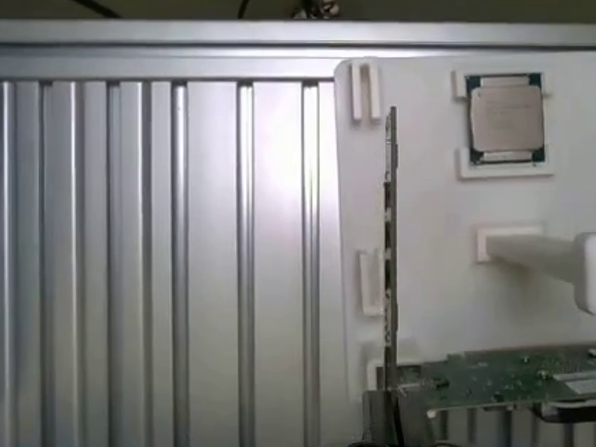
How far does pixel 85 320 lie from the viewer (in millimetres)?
352

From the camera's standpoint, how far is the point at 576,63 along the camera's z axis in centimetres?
32.2

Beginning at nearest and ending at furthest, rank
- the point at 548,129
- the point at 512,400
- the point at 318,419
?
1. the point at 512,400
2. the point at 548,129
3. the point at 318,419

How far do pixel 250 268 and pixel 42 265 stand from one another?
125mm

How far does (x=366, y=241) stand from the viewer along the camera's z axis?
1.093 ft

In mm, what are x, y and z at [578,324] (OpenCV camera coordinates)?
(168, 61, 326)

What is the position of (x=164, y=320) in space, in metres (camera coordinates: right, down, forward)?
(-0.080, 0.058, 0.350)

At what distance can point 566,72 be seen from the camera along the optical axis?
0.32 m

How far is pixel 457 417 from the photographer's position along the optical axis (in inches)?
13.58

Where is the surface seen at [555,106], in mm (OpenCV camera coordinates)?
(155, -70, 323)

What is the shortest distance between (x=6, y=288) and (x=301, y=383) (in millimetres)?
185

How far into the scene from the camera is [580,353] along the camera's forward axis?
31.1cm

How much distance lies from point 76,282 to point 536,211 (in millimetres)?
279

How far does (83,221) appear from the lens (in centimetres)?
35.1

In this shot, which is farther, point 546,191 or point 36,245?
point 36,245

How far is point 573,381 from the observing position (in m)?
0.27

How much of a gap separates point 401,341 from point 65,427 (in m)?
0.21

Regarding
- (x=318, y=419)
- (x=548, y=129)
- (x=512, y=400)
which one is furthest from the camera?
(x=318, y=419)

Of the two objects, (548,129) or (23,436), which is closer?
(548,129)

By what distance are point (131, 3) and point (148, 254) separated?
3.319 feet

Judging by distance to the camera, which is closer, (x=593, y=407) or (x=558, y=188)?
(x=593, y=407)

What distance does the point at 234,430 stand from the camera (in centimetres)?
35.0

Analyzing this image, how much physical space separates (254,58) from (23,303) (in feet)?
0.66
